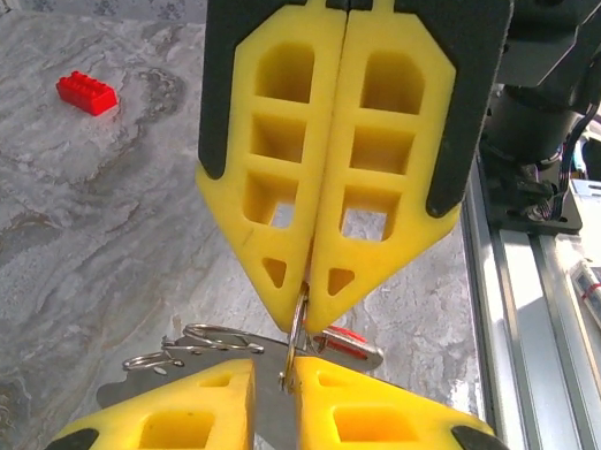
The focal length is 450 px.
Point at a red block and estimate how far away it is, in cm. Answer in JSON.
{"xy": [81, 91], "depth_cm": 48.1}
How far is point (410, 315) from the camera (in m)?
0.309
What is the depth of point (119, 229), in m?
0.371
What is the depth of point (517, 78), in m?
0.123
